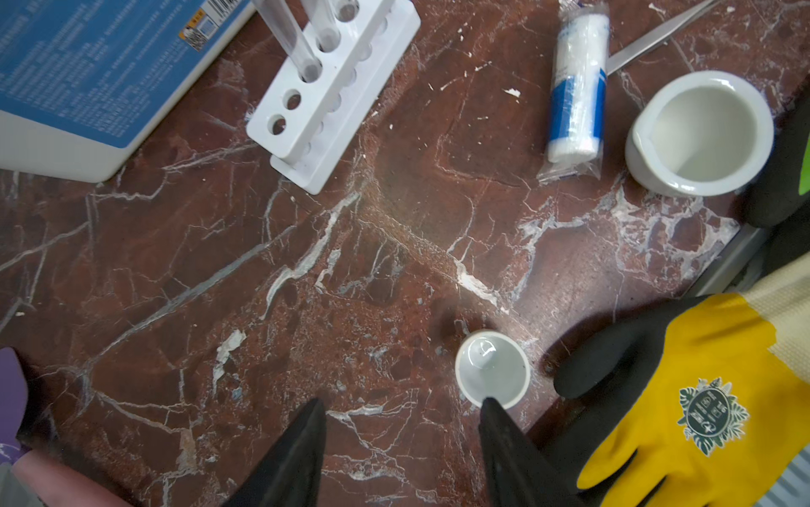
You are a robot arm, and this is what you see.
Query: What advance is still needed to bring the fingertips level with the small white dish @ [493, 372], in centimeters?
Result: Approx. 7.3 cm
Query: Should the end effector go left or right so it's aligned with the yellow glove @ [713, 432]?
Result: Right
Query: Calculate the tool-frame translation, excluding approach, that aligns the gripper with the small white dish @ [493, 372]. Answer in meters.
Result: 0.061 m to the right, 0.063 m down
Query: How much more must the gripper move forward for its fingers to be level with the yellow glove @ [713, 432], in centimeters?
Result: Approx. 4.4 cm
